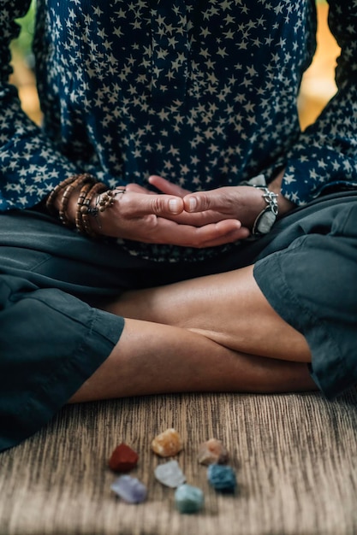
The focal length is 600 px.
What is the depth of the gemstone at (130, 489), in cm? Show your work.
Opposite edges: (117, 478), (144, 501)
Real size ≈ 4.2 cm
Size in the image = √((144 − 117)² + (501 − 478)²) = 35 px
Depth = focal length × real size ÷ size in the image = 600 × 4.2 ÷ 35 = 72.0 cm
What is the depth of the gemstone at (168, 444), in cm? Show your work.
Opposite edges: (151, 445), (183, 445)
Real size ≈ 4.2 cm
Size in the image = 183 − 151 = 32 px
Depth = focal length × real size ÷ size in the image = 600 × 4.2 ÷ 32 = 78.8 cm
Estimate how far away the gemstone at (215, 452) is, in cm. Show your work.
Opposite edges: (198, 456), (228, 456)
Real size ≈ 3.9 cm
Size in the image = 228 − 198 = 30 px
Depth = focal length × real size ÷ size in the image = 600 × 3.9 ÷ 30 = 78.0 cm
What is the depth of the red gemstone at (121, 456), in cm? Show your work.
Opposite edges: (108, 460), (138, 460)
Real size ≈ 3.7 cm
Size in the image = 138 − 108 = 30 px
Depth = focal length × real size ÷ size in the image = 600 × 3.7 ÷ 30 = 74.0 cm
